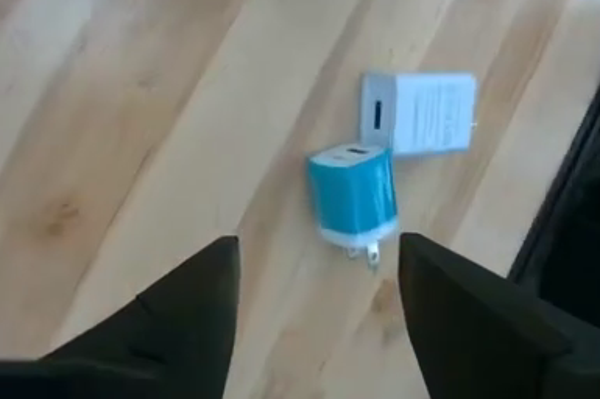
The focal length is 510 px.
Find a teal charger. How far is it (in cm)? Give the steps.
Location: (349, 169)
Opposite edges: (347, 144), (360, 254)
Span in the image = √((360 - 347)² + (254 - 144)²) = 111 px
Actual span ≈ 4.5 cm
Depth = focal length × actual span / span in the image = 510 × 4.5 / 111 = 20.7 cm
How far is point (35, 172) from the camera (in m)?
0.161
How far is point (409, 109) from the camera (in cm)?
20.7
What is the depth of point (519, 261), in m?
0.311
